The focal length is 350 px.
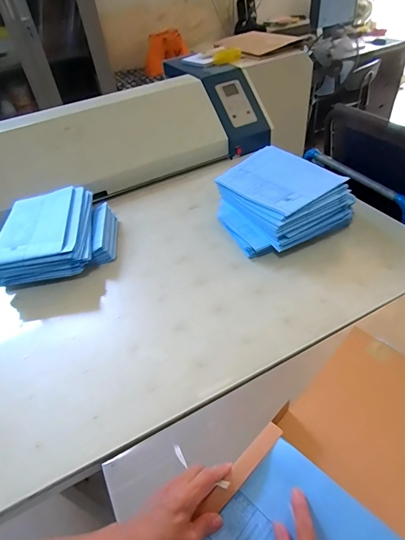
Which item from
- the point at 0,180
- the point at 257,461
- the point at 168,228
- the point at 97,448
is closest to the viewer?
the point at 257,461

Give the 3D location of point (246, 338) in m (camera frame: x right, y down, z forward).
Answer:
(0.089, 0.138, 0.694)

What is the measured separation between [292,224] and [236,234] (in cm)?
17.1

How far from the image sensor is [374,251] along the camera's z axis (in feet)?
2.751

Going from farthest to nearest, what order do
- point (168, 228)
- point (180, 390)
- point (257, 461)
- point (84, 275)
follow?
point (168, 228) > point (84, 275) > point (180, 390) > point (257, 461)

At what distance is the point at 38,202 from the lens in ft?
3.304

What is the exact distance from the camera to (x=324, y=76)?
228.0 cm

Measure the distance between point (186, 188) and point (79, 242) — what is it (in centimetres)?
47.2

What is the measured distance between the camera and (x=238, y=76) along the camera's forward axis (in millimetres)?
1311

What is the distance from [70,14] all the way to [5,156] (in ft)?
4.399

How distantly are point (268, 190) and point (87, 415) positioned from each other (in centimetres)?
65.4

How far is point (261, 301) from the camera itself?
772 mm

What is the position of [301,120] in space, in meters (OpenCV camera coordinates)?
(0.454, -0.684, 1.575)

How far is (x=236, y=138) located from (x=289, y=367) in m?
0.927

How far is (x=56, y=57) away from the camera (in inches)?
83.42

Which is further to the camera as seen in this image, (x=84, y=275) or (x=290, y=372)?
(x=84, y=275)

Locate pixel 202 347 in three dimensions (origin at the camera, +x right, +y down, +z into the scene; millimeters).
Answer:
(-1, 154, 688)

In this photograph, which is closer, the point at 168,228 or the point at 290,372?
the point at 290,372

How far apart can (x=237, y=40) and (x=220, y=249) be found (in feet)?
3.818

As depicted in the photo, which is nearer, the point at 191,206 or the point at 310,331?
the point at 310,331

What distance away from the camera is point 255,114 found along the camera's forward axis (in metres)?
1.299

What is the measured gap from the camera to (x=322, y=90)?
238.4 centimetres

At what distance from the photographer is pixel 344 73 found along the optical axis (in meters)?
2.259
